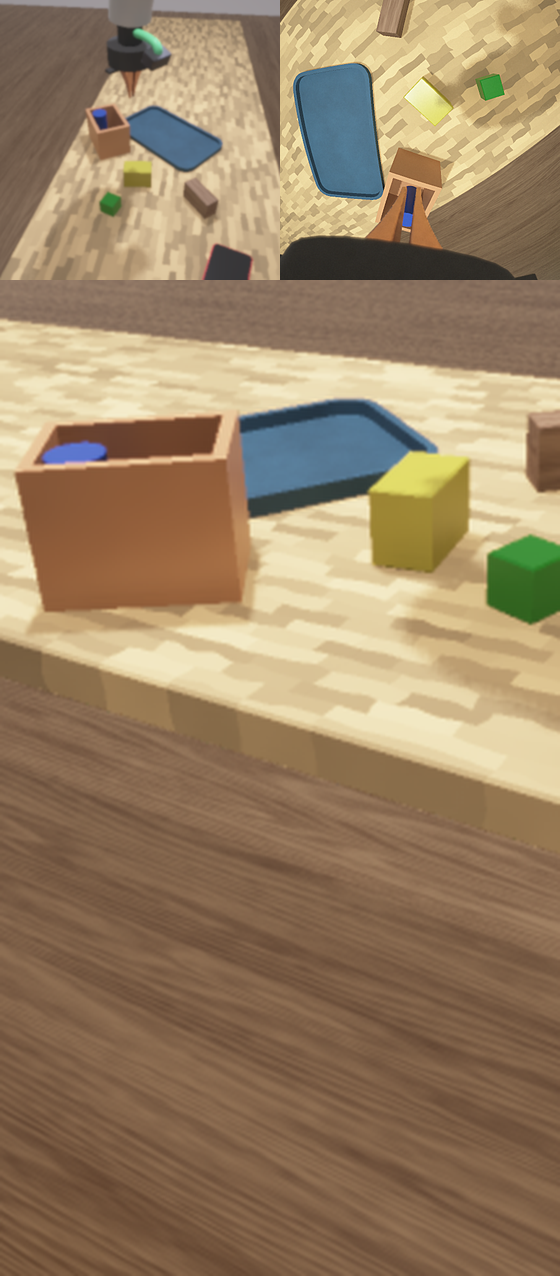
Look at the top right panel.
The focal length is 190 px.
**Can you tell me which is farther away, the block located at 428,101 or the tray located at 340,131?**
The tray.

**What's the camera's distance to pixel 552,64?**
Approximately 0.26 metres.

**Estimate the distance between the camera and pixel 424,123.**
Approximately 0.32 metres.

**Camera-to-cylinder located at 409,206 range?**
Approximately 0.31 metres.

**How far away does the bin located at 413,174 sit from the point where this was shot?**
Approximately 0.28 metres.

